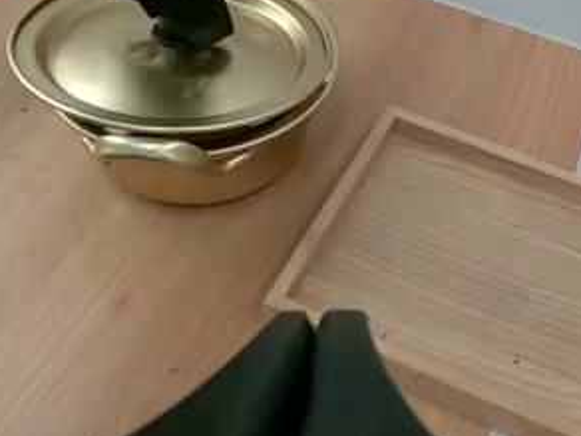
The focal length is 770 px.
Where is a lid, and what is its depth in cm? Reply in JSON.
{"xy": [86, 54], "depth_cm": 41.1}
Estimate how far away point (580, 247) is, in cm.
44.6
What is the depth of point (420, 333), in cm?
39.7
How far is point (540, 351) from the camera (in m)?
0.398
